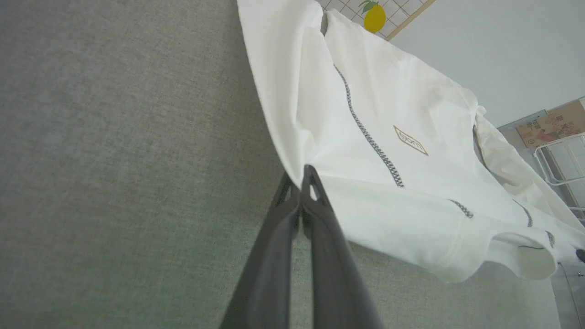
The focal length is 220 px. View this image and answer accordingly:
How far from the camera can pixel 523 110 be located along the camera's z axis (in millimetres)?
1255

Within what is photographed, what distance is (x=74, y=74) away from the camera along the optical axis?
130mm

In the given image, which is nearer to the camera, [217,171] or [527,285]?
[217,171]

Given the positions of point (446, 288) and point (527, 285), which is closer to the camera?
point (446, 288)

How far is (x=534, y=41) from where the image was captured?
902 mm

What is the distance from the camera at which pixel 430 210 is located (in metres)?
0.164

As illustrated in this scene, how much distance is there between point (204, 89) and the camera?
169 mm

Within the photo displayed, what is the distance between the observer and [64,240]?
10.7 cm

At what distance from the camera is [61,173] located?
4.47 inches

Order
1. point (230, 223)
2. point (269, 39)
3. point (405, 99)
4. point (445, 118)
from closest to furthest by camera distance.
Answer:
point (230, 223) < point (269, 39) < point (405, 99) < point (445, 118)

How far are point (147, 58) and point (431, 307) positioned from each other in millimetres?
335

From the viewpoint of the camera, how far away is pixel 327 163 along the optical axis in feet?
0.479

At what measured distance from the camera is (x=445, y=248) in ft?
0.518

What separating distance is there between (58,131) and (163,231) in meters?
0.079

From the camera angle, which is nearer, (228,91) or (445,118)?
(228,91)

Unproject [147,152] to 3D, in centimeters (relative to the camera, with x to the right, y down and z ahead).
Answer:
(-8.8, -0.2, 13.7)

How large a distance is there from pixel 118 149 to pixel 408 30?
117.4 cm

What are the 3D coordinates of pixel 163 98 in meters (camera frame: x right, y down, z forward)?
(-0.087, -0.040, 0.152)

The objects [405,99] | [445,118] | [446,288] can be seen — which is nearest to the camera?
[446,288]

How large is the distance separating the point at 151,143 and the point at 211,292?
0.321 ft

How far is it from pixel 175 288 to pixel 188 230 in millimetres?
32

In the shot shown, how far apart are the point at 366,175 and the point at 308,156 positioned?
0.058 meters

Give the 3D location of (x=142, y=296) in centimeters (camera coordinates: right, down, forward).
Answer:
(-7.9, 7.5, 11.5)
